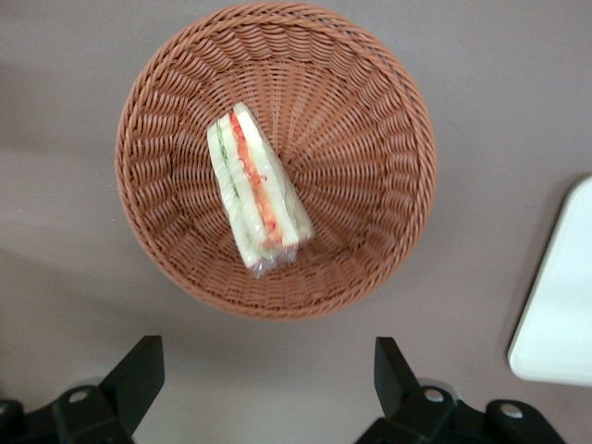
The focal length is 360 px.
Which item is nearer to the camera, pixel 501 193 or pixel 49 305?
pixel 501 193

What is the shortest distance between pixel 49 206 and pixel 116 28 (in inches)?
8.02

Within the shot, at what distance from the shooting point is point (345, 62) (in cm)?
31.3

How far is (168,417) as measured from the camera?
49.5cm

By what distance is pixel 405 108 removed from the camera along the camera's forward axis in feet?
1.001

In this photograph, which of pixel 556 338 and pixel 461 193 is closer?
pixel 461 193

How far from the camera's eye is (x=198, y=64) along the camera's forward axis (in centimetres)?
31.5

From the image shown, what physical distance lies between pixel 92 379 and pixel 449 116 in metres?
0.536

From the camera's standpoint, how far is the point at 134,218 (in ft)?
1.133

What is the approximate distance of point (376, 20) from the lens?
33.2 centimetres

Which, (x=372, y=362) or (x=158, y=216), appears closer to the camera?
(x=158, y=216)

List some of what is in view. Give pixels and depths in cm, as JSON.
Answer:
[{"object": "sandwich", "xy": [257, 199], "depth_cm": 28.6}, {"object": "tray", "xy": [560, 305], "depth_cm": 42.9}, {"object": "basket", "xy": [370, 111], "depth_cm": 34.7}]

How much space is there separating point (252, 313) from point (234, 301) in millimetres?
22

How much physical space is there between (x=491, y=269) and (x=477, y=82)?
0.208m

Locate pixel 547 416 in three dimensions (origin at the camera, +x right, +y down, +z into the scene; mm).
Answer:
(340, 260, 489)

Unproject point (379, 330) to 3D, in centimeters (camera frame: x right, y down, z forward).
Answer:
(10.1, 12.9, 44.5)

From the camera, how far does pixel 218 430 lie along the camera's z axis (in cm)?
50.2

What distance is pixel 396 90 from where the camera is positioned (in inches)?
11.79
